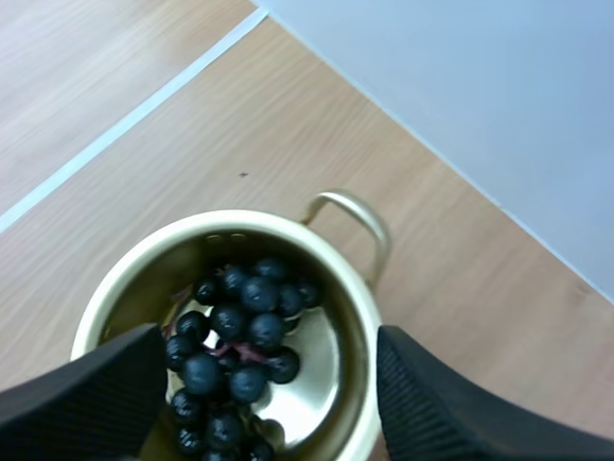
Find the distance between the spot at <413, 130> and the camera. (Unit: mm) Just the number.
318

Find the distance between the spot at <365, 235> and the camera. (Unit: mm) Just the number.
299

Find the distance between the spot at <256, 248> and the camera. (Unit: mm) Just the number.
241

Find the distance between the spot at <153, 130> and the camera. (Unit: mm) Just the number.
338

